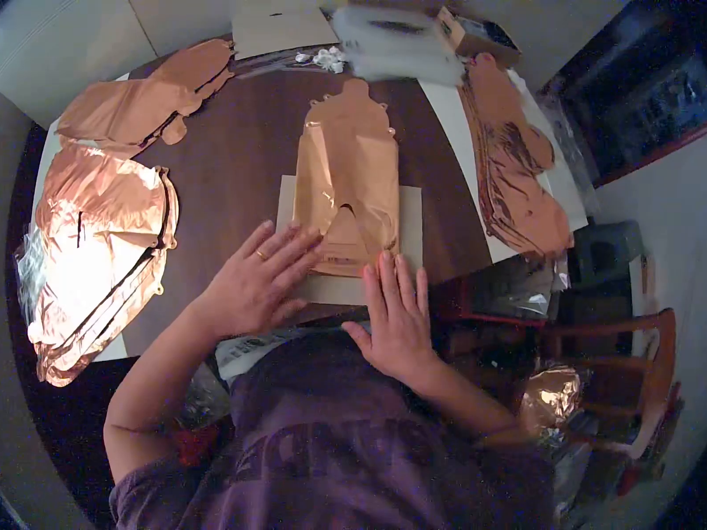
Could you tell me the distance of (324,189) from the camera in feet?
1.09

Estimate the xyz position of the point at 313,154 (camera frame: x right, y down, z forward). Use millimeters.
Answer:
(-51, -145, 335)

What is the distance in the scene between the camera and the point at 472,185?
0.39m

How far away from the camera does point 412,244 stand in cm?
35.2

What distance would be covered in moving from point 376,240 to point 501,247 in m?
0.21

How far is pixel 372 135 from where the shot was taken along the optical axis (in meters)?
0.35

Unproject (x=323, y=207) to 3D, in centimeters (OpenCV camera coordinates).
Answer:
(-3.7, -7.1, 33.0)

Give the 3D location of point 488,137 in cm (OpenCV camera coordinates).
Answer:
(24.5, -22.4, 40.3)

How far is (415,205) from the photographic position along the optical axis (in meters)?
0.36

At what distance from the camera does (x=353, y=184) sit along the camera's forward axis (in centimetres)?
34.1

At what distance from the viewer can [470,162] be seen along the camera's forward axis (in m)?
0.39

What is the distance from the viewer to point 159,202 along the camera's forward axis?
299mm

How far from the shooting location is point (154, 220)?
11.59 inches
